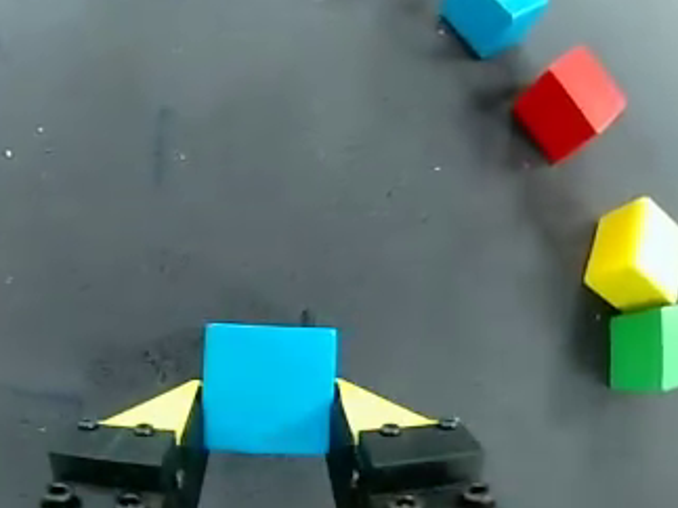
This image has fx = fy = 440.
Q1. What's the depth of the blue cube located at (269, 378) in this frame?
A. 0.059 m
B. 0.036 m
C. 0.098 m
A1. C. 0.098 m

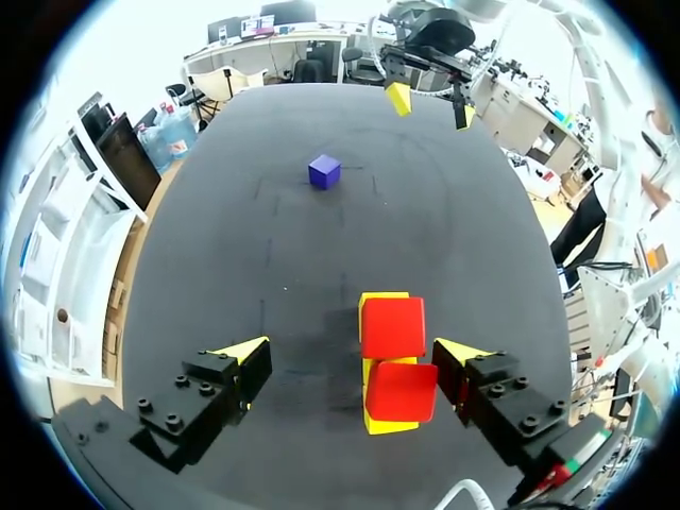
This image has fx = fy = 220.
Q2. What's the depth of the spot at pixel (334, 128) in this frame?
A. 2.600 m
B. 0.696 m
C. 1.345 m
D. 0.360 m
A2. D. 0.360 m

